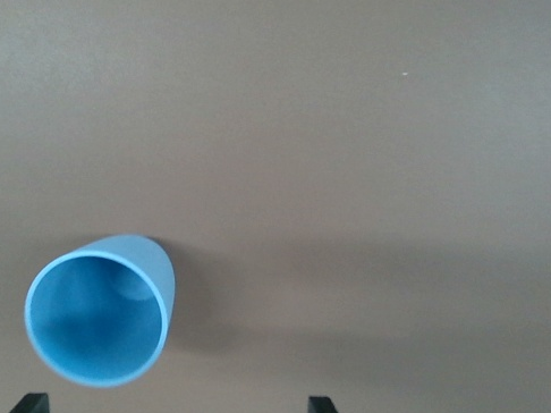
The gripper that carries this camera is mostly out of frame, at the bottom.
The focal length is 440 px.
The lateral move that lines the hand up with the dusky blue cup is 7 centimeters to the left.
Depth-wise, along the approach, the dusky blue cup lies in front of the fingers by 15 centimeters.
